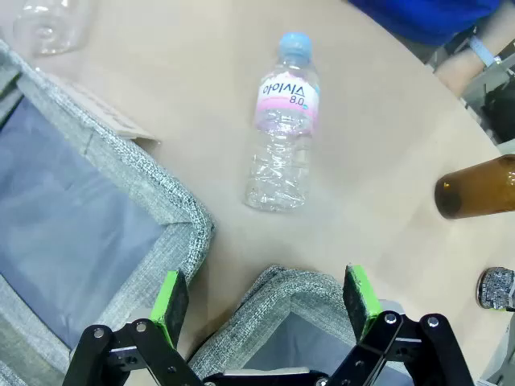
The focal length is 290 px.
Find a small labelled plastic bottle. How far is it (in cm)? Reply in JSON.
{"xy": [284, 121], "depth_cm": 22.8}
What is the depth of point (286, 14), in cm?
29.8
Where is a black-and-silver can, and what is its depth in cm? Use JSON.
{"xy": [497, 288], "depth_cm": 26.5}
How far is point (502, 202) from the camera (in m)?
0.201
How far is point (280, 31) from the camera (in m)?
0.293
